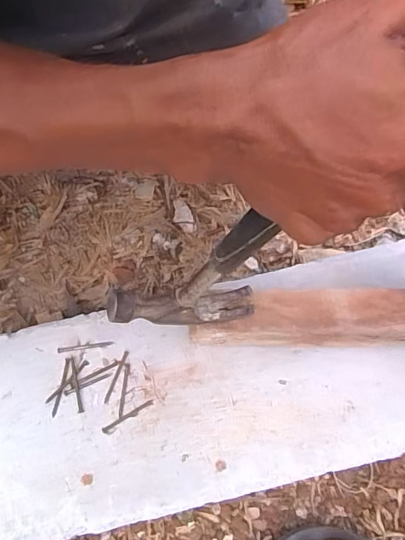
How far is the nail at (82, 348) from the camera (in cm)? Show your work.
Edge pixels: (57, 352), (113, 342)
Real span ≈ 5.5 cm
Span in the image = √((113 − 57)² + (352 − 342)²) = 57 px
Focal length ≈ 460 px
Depth = focal length × real span / span in the image = 460 × 5.5 / 57 = 44.4 cm
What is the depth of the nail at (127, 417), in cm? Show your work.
Edge pixels: (103, 433), (152, 399)
Real span ≈ 5.6 cm
Span in the image = √((152 − 103)² + (433 − 399)²) = 60 px
Depth = focal length × real span / span in the image = 460 × 5.6 / 60 = 42.9 cm
